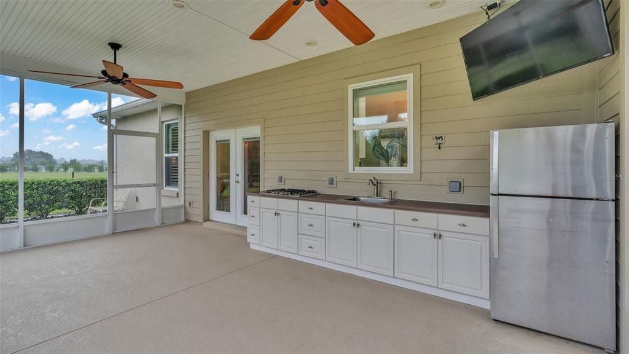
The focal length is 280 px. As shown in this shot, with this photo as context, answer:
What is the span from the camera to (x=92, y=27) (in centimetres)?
342

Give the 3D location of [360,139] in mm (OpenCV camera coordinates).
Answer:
(642, -530, 3996)

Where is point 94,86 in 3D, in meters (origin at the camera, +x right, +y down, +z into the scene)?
(-3.91, -1.60, 5.08)

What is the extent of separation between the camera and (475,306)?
266cm

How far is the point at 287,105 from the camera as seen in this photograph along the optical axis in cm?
472

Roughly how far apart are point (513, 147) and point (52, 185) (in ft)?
21.6

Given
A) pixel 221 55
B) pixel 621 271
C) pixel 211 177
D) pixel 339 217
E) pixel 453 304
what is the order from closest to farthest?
pixel 621 271, pixel 453 304, pixel 339 217, pixel 221 55, pixel 211 177

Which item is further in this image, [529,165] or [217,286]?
[217,286]

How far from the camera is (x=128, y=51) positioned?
4.17m

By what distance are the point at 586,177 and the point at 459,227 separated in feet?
3.24

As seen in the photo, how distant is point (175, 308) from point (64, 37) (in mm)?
3774

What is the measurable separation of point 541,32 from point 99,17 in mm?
4299

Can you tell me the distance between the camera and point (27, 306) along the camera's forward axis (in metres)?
2.64

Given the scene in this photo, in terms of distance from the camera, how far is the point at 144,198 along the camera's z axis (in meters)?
5.95

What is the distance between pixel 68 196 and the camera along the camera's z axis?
198 inches

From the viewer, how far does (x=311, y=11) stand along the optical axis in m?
3.05

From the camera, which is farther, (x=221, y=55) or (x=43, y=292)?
(x=221, y=55)

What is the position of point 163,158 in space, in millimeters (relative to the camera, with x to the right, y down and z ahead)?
(-3407, -409, 6438)

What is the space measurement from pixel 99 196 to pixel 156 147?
141 cm

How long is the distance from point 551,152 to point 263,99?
416 centimetres

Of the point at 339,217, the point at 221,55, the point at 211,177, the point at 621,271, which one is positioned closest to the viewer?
the point at 621,271

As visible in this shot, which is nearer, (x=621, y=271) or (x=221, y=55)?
(x=621, y=271)

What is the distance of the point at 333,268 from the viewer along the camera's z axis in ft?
11.7
